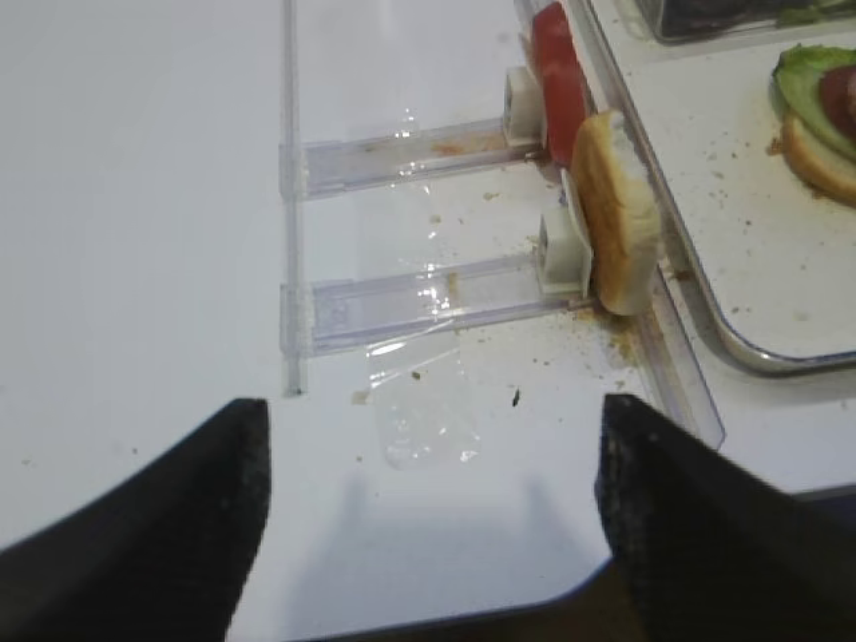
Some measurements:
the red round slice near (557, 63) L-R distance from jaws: 0.065m right
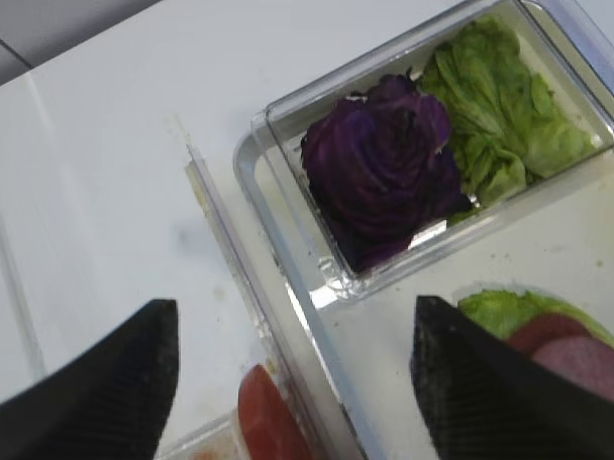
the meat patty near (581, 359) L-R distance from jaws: 0.162m right
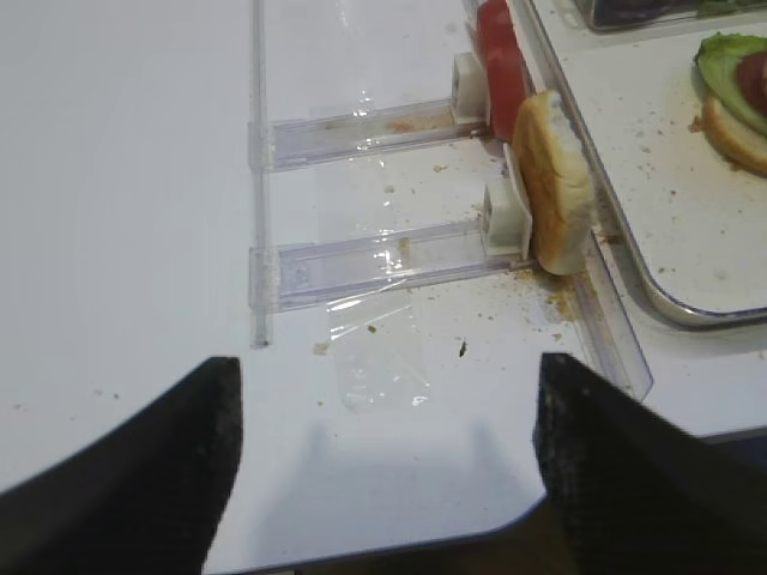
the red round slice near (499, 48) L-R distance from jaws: 0.065m right
